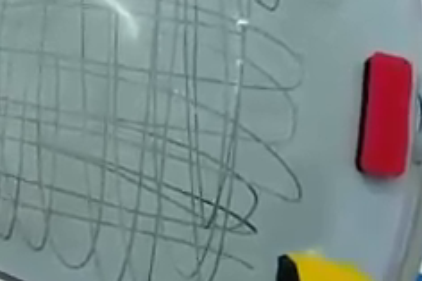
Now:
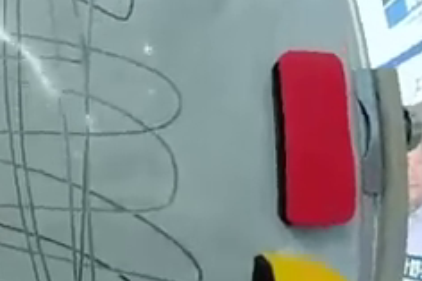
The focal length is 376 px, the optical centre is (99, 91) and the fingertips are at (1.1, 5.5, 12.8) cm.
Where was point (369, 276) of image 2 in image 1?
[406, 226]
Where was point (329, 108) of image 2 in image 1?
[398, 97]
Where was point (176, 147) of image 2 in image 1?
[297, 104]
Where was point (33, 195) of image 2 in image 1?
[198, 123]
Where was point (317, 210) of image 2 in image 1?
[380, 164]
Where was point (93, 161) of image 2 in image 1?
[243, 105]
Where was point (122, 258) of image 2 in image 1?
[252, 174]
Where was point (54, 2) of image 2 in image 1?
out of view
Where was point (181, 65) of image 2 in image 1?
[307, 49]
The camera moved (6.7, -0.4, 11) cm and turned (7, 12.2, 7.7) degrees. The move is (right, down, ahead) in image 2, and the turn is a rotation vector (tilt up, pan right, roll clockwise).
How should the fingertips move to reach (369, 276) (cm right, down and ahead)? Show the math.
Same point in image 1: (406, 226)
Lens distortion: too large to triangulate
Depth ≈ 18.8 cm
Right of the camera ≈ 18.8 cm
Down from the camera ≈ 12.9 cm
From the fingertips = (right, down, depth) - fingertips = (18.8, 12.9, 18.8) - (1.1, 5.5, 12.8) = (17.7, 7.4, 6.0) cm
Between the fingers? no
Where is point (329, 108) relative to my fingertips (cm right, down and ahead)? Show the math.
Same point in image 1: (398, 97)
Lens distortion: too large to triangulate
Depth ≈ 20.5 cm
Right of the camera ≈ 14.5 cm
Down from the camera ≈ 1.1 cm
From the fingertips = (right, down, depth) - fingertips = (14.5, 1.1, 20.5) - (1.1, 5.5, 12.8) = (13.4, -4.4, 7.7) cm
Between the fingers? no
